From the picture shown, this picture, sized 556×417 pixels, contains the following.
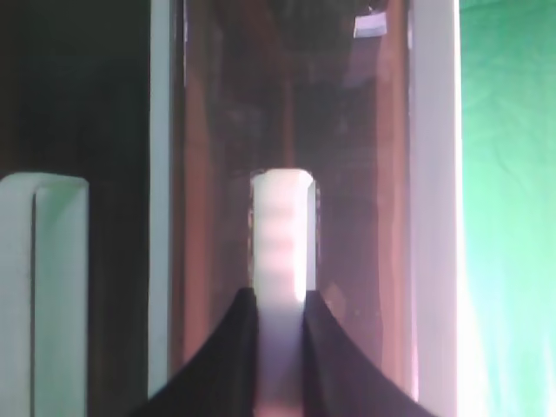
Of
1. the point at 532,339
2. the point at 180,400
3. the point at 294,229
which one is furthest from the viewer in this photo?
the point at 532,339

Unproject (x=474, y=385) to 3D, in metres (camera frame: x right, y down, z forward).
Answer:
(0.158, 0.156, 0.349)

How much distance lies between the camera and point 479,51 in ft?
1.20

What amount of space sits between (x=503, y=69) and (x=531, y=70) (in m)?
0.02

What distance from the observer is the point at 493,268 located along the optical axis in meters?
0.35

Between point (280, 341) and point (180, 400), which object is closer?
point (180, 400)

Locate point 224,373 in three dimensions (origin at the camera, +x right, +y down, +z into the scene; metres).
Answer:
(-0.010, 0.032, 0.076)

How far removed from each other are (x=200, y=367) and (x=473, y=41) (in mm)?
376

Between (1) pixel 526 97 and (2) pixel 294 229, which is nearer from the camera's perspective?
(2) pixel 294 229

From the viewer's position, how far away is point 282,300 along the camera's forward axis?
0.10m

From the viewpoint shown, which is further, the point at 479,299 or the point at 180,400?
the point at 479,299

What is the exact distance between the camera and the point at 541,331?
1.121ft

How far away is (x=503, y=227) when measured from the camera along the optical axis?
0.35 m

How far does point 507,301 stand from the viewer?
346 mm

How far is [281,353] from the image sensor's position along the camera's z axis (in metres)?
0.10

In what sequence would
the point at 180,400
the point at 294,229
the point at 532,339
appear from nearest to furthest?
1. the point at 180,400
2. the point at 294,229
3. the point at 532,339

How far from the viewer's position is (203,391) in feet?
0.23

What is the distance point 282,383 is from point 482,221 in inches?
11.90

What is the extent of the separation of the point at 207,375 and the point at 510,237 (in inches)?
13.31

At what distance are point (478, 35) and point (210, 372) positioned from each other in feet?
1.25

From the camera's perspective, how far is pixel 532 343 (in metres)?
0.34

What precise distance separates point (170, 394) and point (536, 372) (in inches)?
14.52

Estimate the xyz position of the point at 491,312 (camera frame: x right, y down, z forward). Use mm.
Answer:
(171, 97, 348)
